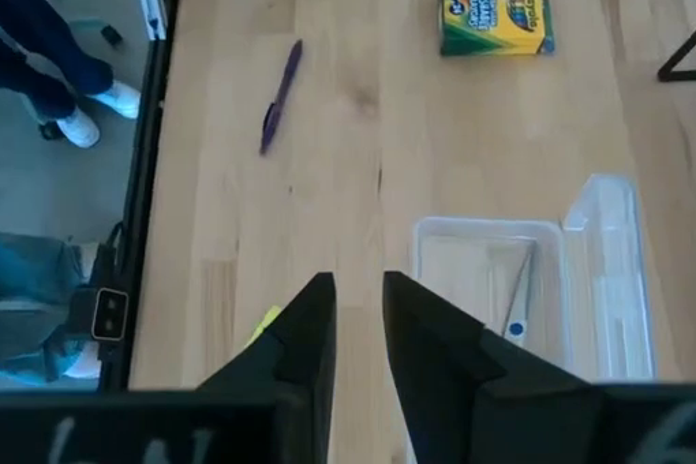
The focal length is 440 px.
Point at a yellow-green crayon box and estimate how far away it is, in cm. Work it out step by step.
Position in the image: (494, 17)
Endpoints: (438, 20), (547, 16)
Size in the image = sqrt((547 - 438)^2 + (20 - 16)^2) = 109 px
Actual size: about 10.8 cm
Distance from the camera = focal length * actual size / size in the image = 440 * 10.8 / 109 = 43.6 cm
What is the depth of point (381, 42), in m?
0.486
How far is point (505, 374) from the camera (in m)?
0.059
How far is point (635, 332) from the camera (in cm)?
37.1
